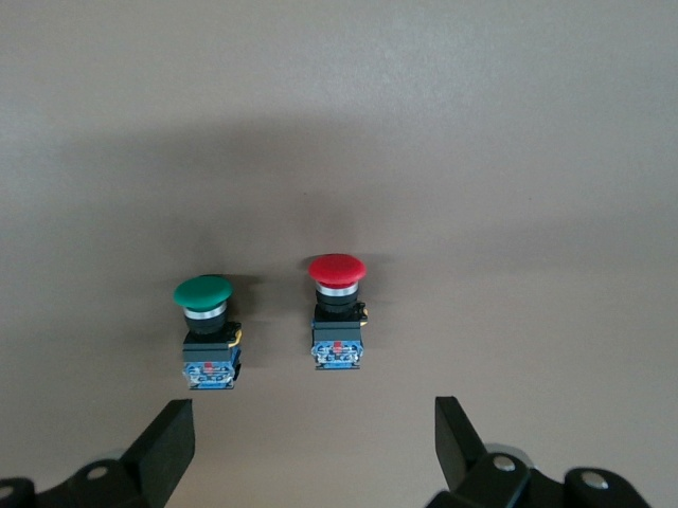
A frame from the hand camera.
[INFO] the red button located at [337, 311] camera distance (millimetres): 281
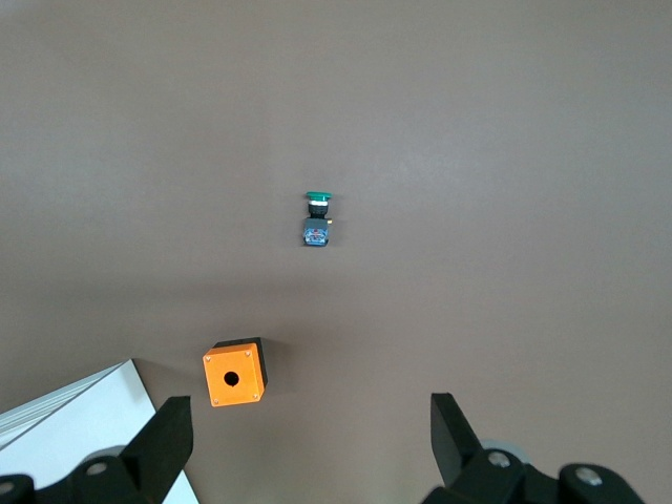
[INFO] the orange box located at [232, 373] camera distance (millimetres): 603
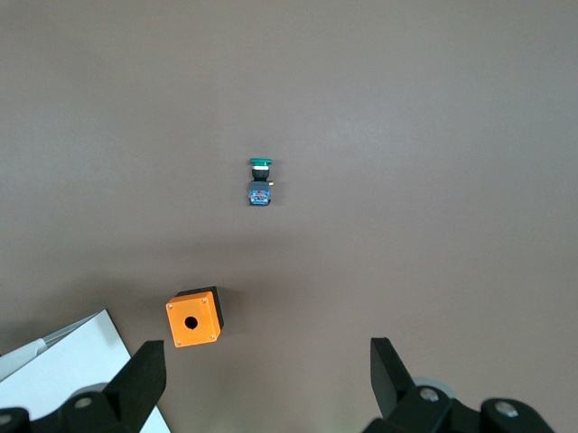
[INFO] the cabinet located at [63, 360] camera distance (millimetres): 510
